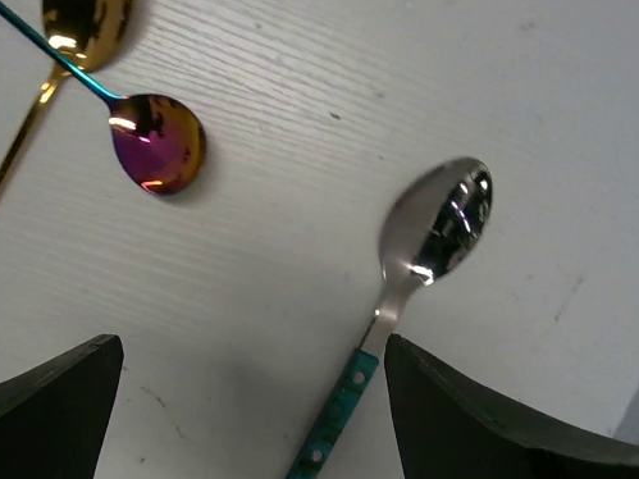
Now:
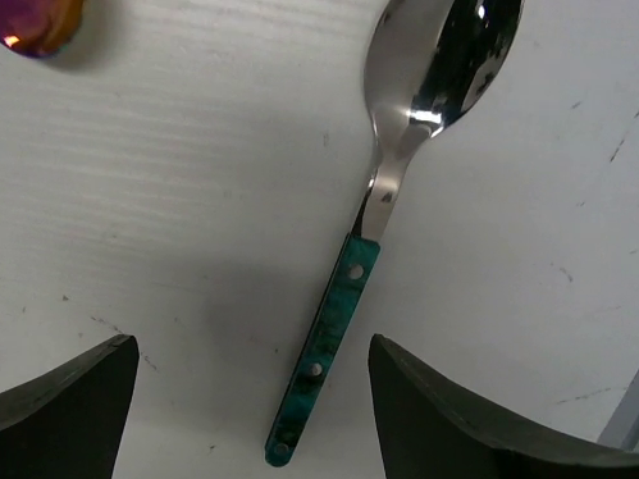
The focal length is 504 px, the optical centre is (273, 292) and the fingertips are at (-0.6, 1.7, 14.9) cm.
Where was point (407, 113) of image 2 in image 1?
[408, 266]
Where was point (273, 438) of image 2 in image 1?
out of view
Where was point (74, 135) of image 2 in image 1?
[163, 246]
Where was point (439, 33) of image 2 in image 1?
[435, 217]
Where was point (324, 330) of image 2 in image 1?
[327, 422]
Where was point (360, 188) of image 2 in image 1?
[368, 316]
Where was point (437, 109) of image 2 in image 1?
[429, 266]
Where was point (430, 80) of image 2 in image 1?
[427, 246]
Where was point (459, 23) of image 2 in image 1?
[448, 212]
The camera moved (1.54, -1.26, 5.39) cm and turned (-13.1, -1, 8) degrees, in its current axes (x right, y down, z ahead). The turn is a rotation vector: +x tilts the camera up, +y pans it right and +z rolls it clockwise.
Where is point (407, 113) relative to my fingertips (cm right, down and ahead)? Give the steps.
Same point in image 1: (408, 266)
Lens distortion: small, but the parallax is too slight for a reliable depth
Depth by eye ≈ 16.2 cm
Right of the camera = (x - centre x) * depth / focal length = (407 - 273) * 16.2 / 504 = 4.3 cm
Down from the camera = (y - centre y) * depth / focal length = (113 - 292) * 16.2 / 504 = -5.8 cm
Offset = (right, down, depth) - fingertips = (4.3, -5.8, 16.2) - (-0.6, 1.7, 14.9) = (4.9, -7.5, 1.3) cm
Between the fingers? no
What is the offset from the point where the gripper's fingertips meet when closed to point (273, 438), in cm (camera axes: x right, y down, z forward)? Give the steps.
Same point in image 1: out of view, so can't triangulate
Depth by eye ≈ 22.4 cm
Right of the camera = (x - centre x) * depth / focal length = (273 - 273) * 22.4 / 504 = 0.0 cm
Down from the camera = (y - centre y) * depth / focal length = (438 - 292) * 22.4 / 504 = 6.5 cm
Offset = (right, down, depth) - fingertips = (0.0, 6.5, 22.4) - (-0.6, 1.7, 14.9) = (0.6, 4.8, 7.5) cm
Between the fingers? no
